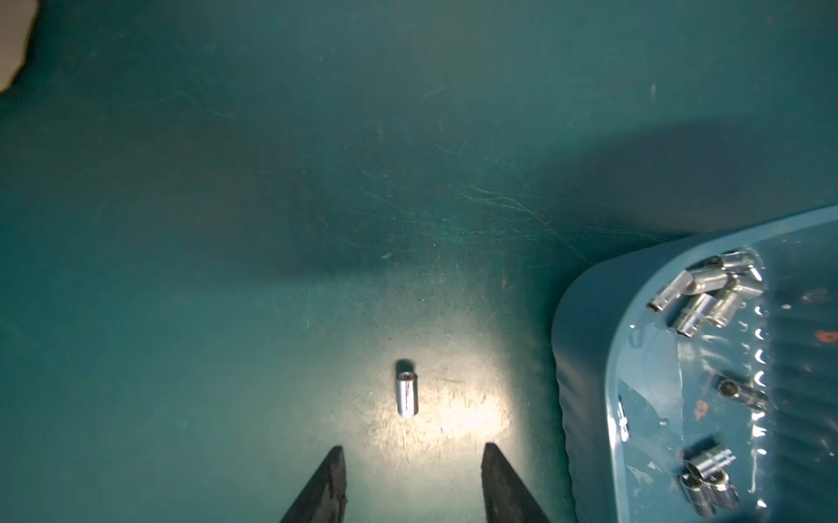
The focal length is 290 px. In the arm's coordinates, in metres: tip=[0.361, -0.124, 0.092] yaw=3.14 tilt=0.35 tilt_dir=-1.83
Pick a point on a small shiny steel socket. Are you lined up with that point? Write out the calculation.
Small shiny steel socket: pixel (406, 380)
Spot straight below the gripper: (403, 344)
Error right in the picture ~ 0.001 m
Error up in the picture ~ -0.018 m
Picture right, in the arm's axes = (cos(yaw), sin(yaw)) = (cos(3.14), sin(3.14)) = (-1.000, 0.002)
Picture up, in the arm's axes = (-sin(yaw), cos(yaw)) = (-0.002, -1.000)
Move = error right * picture right + error up * picture up = 0.001 * (-1.000, 0.002) + (-0.018) * (-0.002, -1.000) = (-0.001, 0.018) m
Target = tip + move = (0.361, -0.124) + (-0.001, 0.018) = (0.360, -0.106) m
Length of the move = sqrt((-0.001)**2 + 0.018**2) = 0.018 m
Lined up (within 0.02 m)? 0.018 < 0.02, so yes
